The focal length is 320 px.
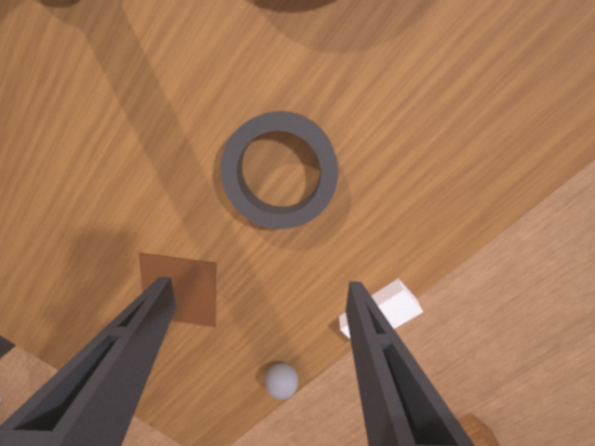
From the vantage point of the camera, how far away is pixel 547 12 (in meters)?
0.25

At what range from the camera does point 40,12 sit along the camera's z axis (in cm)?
26.4

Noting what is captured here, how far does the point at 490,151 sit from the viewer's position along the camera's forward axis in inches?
11.50

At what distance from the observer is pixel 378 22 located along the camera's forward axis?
0.26 metres

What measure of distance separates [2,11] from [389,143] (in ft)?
1.19

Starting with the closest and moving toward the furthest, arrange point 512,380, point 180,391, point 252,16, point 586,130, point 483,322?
point 252,16, point 586,130, point 180,391, point 483,322, point 512,380

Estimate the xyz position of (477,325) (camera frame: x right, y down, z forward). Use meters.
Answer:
(0.699, 0.402, 1.285)

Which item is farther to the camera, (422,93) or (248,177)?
(248,177)

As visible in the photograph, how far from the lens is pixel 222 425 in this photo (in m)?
0.45

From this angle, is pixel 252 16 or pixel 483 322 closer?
pixel 252 16

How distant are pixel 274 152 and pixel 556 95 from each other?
24.0 cm

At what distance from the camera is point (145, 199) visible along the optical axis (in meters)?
0.32

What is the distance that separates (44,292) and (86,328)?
0.07 m

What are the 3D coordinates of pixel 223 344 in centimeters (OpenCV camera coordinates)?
(-9.3, 15.1, 39.1)

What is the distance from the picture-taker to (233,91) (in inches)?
11.09

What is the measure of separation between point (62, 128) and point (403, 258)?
0.37 meters

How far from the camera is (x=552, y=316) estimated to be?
1.25 meters
